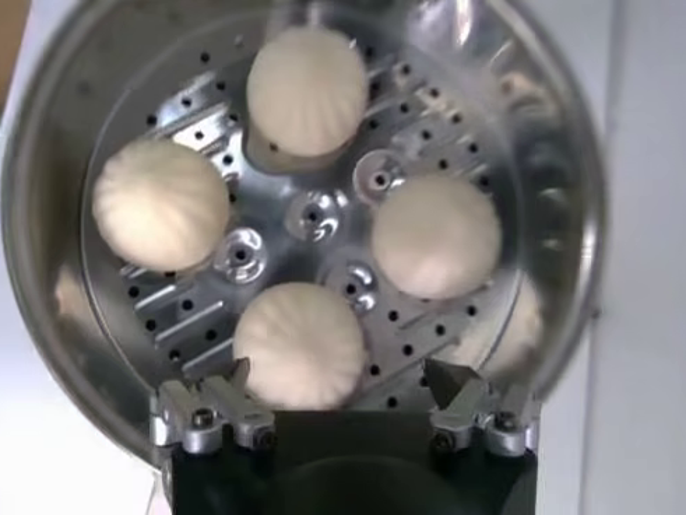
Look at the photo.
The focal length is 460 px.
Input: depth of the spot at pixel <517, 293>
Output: Maybe 30.3 cm.
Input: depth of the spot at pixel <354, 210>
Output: Maybe 30.0 cm.
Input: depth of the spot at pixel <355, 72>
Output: Maybe 27.1 cm.
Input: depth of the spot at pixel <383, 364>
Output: Maybe 29.2 cm.
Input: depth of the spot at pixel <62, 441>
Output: Maybe 39.1 cm.
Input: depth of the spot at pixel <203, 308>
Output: Maybe 28.2 cm.
